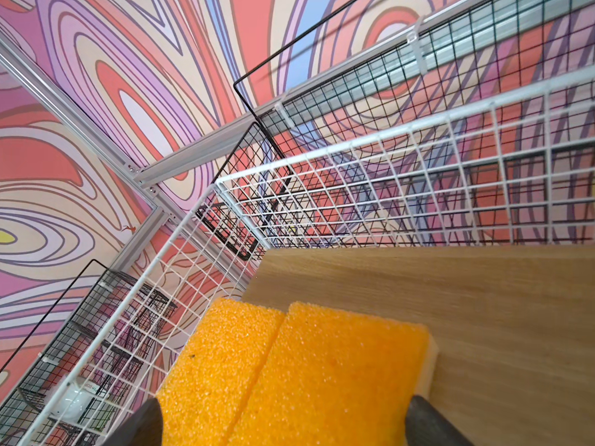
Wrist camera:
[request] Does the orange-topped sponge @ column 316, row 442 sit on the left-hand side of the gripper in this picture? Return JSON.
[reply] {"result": false}
